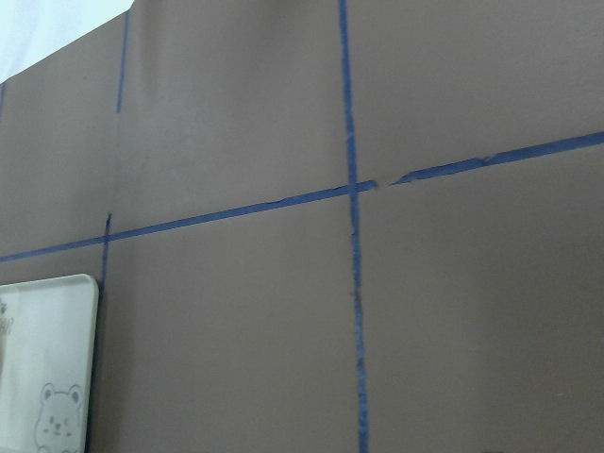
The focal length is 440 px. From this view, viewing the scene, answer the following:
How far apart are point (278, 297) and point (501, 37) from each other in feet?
1.11

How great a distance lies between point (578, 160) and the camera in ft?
1.17

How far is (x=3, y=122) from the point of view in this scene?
90.5 centimetres

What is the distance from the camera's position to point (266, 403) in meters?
0.46

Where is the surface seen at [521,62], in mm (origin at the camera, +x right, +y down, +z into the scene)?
(197, -147, 394)

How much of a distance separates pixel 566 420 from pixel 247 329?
307 mm

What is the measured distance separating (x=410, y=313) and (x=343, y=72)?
27.4cm

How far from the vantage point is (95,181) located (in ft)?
2.27

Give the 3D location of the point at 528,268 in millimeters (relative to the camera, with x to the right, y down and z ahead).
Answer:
(185, 36, 358)

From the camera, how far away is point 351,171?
0.46 metres

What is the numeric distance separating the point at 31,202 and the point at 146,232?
1.062 feet

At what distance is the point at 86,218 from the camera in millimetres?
685

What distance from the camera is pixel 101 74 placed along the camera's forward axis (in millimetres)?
748

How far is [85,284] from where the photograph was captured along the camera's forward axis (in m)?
0.65

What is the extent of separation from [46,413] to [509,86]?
0.73 meters

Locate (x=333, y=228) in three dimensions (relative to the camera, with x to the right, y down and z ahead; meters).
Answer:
(0.032, 0.004, 0.457)

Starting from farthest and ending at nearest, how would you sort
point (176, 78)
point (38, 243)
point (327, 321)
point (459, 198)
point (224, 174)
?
point (38, 243), point (176, 78), point (224, 174), point (327, 321), point (459, 198)

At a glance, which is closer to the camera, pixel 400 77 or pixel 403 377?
pixel 403 377

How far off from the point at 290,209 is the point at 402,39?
0.22 m

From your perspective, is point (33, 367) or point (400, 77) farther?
point (33, 367)

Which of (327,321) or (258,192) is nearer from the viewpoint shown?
(327,321)

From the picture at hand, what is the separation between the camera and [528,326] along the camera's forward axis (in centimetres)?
35.0

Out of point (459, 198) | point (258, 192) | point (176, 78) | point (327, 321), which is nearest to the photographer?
point (459, 198)
